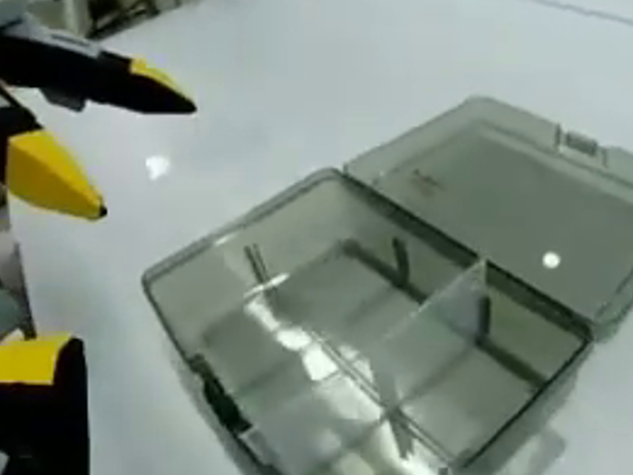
Check whether the distance from the camera to pixel (429, 193) exceeds 10 cm. Return a boolean. Answer: true
How much distance lies between pixel (429, 193) and pixel (351, 283), point to point (centimetres)? Reply in plain English. Answer: Roughly 6.3 cm.
In this picture, how far from the camera is pixel (32, 386) (centimetres)? Reply in plain English. Answer: About 8.3 cm.
